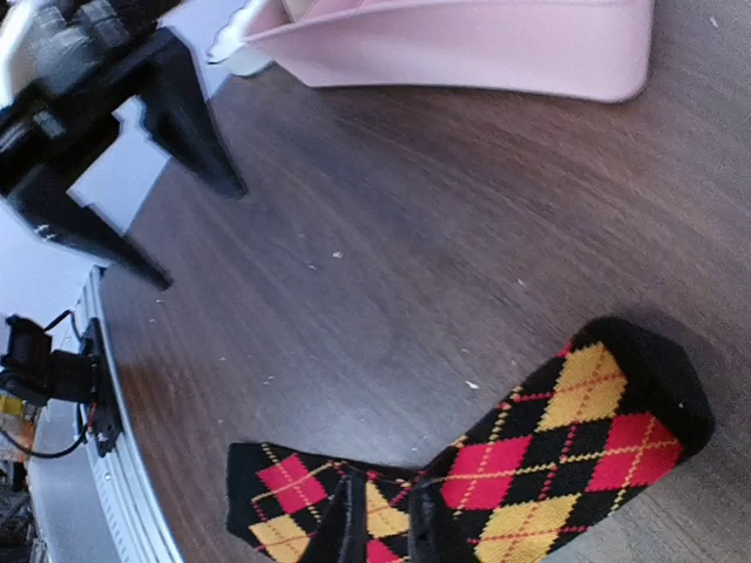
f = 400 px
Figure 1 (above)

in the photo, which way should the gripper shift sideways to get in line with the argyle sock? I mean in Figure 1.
right

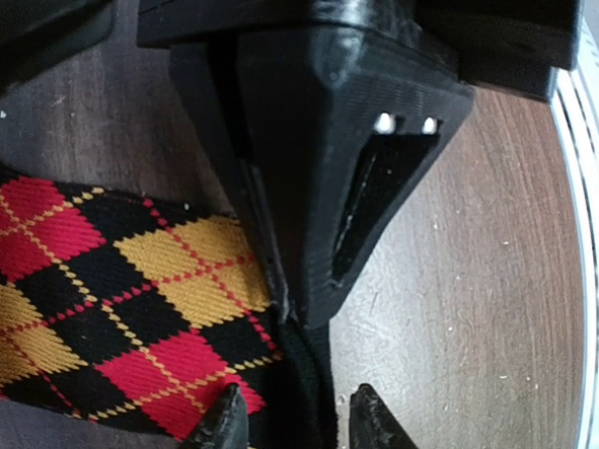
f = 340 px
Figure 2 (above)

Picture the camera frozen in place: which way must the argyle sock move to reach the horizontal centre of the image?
right

